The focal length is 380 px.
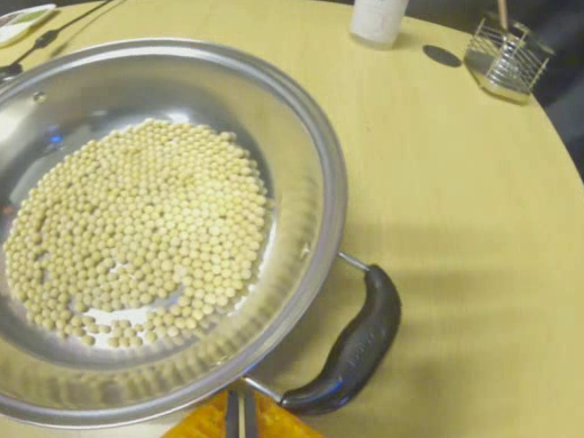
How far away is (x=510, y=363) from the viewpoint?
0.687ft

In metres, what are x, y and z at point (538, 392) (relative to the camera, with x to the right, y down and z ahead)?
(0.190, 0.136, 0.197)

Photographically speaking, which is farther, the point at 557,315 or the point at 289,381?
the point at 557,315

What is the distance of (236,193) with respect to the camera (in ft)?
0.783

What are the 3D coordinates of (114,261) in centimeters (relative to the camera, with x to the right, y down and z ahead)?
(-11.0, 2.9, 20.8)

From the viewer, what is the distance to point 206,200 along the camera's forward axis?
0.778 feet

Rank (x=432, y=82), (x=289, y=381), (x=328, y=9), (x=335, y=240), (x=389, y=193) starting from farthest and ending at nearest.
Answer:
1. (x=328, y=9)
2. (x=432, y=82)
3. (x=389, y=193)
4. (x=289, y=381)
5. (x=335, y=240)

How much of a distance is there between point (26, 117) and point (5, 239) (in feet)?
0.357

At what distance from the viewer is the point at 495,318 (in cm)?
22.8

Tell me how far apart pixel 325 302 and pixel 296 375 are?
0.055m

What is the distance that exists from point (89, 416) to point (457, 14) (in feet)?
2.393

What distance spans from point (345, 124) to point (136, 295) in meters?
0.240

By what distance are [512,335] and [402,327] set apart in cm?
9.4

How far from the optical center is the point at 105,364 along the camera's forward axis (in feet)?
0.545

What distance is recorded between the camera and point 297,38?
41.7 cm

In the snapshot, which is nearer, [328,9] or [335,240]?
[335,240]

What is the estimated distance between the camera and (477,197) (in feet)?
0.958

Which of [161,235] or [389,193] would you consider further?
[389,193]

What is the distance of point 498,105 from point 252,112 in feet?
1.108

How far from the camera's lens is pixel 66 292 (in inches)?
7.51

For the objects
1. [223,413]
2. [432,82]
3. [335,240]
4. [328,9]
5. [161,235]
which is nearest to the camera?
[223,413]

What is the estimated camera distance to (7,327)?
16.3cm

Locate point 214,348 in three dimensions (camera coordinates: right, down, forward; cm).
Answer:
(-3.9, 7.4, 17.2)
